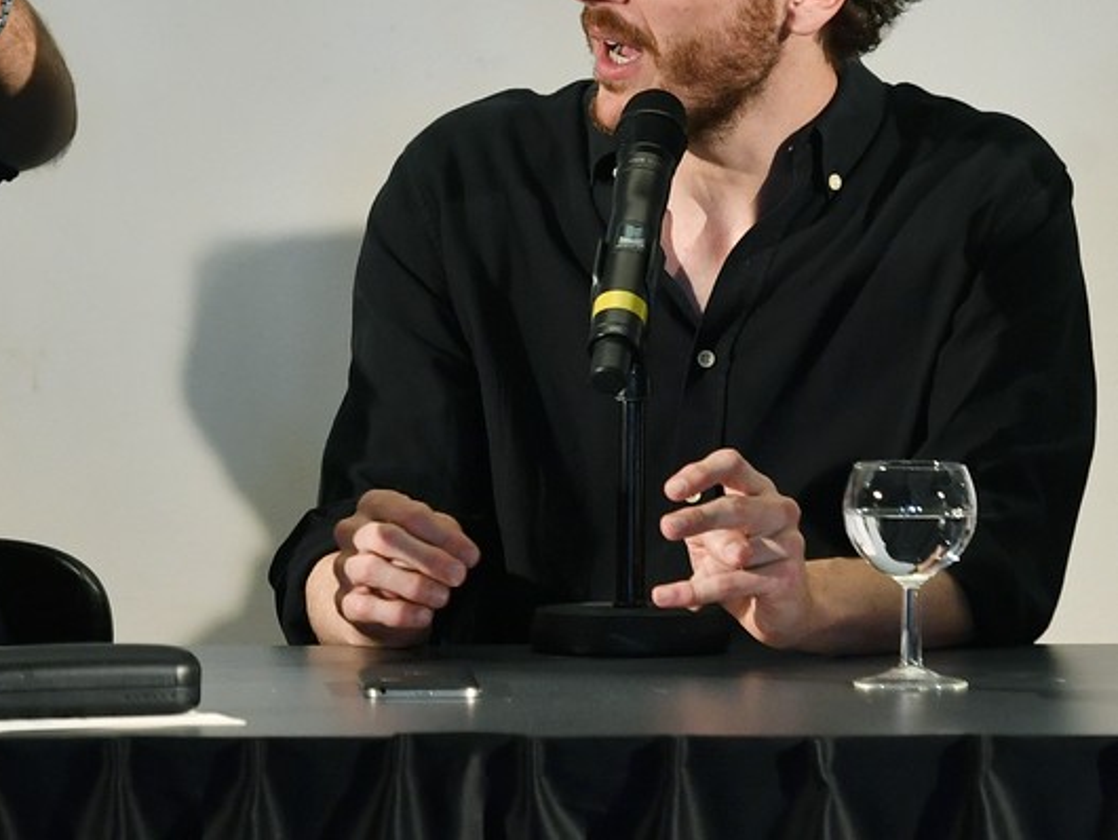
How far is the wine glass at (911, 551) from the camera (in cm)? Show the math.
Edge pixels: (910, 461), (910, 691)
Actual span across the view ≈ 14.7 cm
Span in the image = 691 − 461 = 230 px
Focal length ≈ 10460 px
Depth = focal length × actual span ÷ span in the image = 10460 × 14.7 ÷ 230 = 668.5 cm
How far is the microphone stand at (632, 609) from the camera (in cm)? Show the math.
Edge pixels: (631, 371), (726, 646)
Actual span across the view ≈ 19.2 cm
Span in the image = √((726 − 631)² + (646 − 371)²) = 291 px
Depth = focal length × actual span ÷ span in the image = 10460 × 19.2 ÷ 291 = 690.1 cm
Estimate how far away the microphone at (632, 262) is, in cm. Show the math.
Edge pixels: (661, 90), (598, 386)
Actual span across the view ≈ 19.8 cm
Span in the image = √((661 − 598)² + (386 − 90)²) = 303 px
Depth = focal length × actual span ÷ span in the image = 10460 × 19.8 ÷ 303 = 683.5 cm
